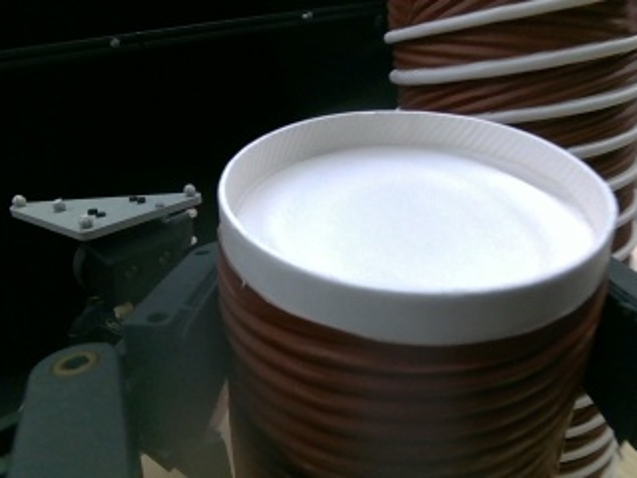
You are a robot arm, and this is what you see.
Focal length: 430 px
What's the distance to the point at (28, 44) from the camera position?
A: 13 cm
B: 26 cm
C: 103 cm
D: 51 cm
C
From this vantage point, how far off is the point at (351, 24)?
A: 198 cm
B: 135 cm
B
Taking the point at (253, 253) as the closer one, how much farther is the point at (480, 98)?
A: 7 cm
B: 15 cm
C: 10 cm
A
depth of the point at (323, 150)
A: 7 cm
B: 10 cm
B
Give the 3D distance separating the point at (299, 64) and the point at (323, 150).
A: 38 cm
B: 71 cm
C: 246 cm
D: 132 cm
D
